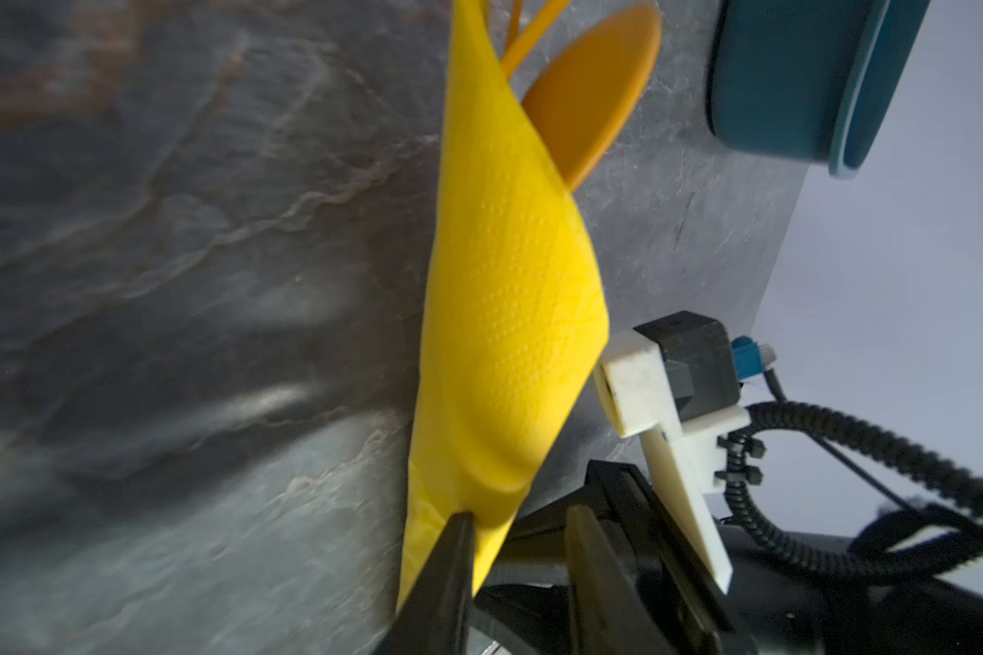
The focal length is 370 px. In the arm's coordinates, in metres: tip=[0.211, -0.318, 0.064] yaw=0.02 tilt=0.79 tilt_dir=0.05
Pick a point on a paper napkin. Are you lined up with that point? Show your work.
Paper napkin: pixel (509, 317)
Going straight down, the gripper lands at: (403, 434)
Gap right in the picture ≈ -0.001 m
Gap up in the picture ≈ 0.057 m
Picture right, in the arm's axes = (cos(yaw), sin(yaw)) = (cos(0.02), sin(0.02)) = (1.000, 0.020)
Picture up, in the arm's axes = (-sin(yaw), cos(yaw)) = (-0.020, 1.000)
Move = gap right × picture right + gap up × picture up = -0.001 × (1.000, 0.020) + 0.057 × (-0.020, 1.000) = (-0.002, 0.057) m
New position = tip + move = (0.211, -0.318) + (-0.002, 0.057) = (0.209, -0.261) m
Length of the move = √((-0.002)² + 0.057²) = 0.057 m
Lined up (within 0.02 m)? 0.057 ≥ 0.02, so no
